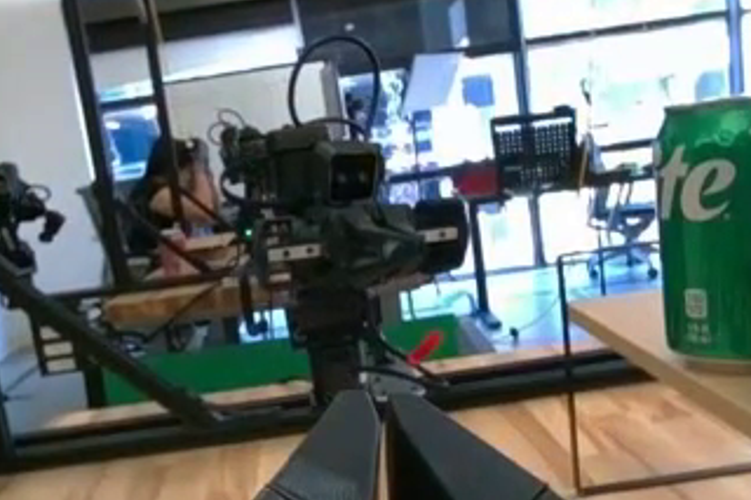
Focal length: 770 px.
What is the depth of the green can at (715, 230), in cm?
34.2
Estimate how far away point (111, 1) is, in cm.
392.5
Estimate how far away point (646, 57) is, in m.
4.473
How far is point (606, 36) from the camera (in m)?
4.474
